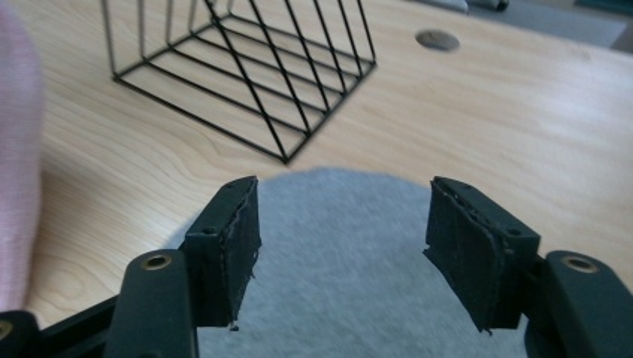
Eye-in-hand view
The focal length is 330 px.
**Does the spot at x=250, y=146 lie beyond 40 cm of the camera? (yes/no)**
no

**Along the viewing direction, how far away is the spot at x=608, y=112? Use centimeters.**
It's 29.4 cm away.

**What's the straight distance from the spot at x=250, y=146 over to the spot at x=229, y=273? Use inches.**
About 7.2 in apart.

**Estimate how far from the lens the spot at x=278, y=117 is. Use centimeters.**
The camera is 26.7 cm from the spot at x=278, y=117.

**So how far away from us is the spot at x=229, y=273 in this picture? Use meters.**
Its depth is about 0.072 m.

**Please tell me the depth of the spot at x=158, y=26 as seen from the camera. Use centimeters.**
It's roughly 35.7 cm from the lens.

